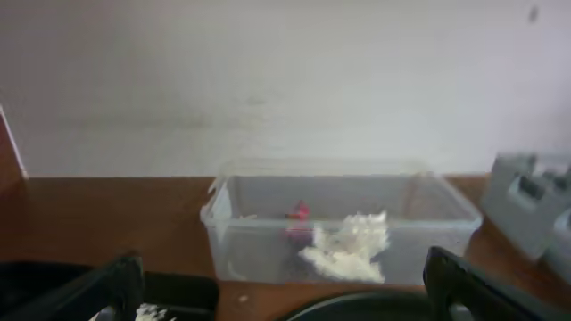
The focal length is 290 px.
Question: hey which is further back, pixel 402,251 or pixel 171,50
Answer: Pixel 171,50

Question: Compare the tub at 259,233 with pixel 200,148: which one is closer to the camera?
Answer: The tub at 259,233

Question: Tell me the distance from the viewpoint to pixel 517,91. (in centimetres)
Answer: Around 60.4 cm

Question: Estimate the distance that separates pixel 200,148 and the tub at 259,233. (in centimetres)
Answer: Around 36.2 cm

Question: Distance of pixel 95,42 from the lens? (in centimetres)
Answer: Around 54.7 cm

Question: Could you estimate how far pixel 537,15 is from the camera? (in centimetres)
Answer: Around 55.1 cm

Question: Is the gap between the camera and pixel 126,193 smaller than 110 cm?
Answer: Yes

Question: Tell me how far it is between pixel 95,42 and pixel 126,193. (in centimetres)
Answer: Around 29.7 cm

